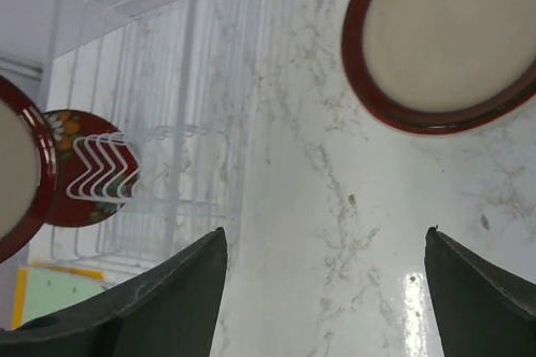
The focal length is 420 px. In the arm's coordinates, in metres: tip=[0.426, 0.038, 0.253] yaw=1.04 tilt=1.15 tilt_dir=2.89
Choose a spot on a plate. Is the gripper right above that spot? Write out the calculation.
Plate: at (389, 26)
Spot straight below the gripper: (480, 256)
Gap right in the picture ≈ -0.055 m
Gap up in the picture ≈ 0.207 m
Picture right, in the arm's axes = (cos(yaw), sin(yaw)) = (cos(1.04), sin(1.04)) = (0.506, 0.862)
Picture up, in the arm's axes = (-sin(yaw), cos(yaw)) = (-0.862, 0.506)
Move = gap right × picture right + gap up × picture up = -0.055 × (0.506, 0.862) + 0.207 × (-0.862, 0.506) = (-0.206, 0.057) m
Goal = tip + move = (0.426, 0.038) + (-0.206, 0.057) = (0.220, 0.095) m
Distance to move = √((-0.206)² + 0.057²) = 0.214 m
Lined up (within 0.02 m)? 0.214 ≥ 0.02, so no
